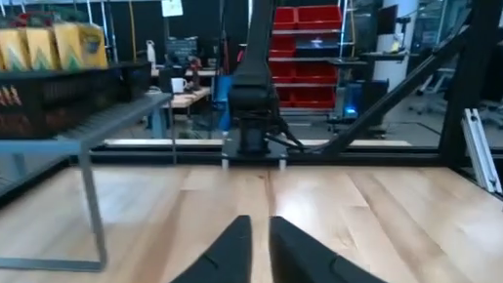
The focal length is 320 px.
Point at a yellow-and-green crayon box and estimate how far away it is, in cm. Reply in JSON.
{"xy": [41, 36], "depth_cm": 35.4}
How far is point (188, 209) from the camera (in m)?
0.445
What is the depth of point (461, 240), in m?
0.358
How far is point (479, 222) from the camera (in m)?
0.396
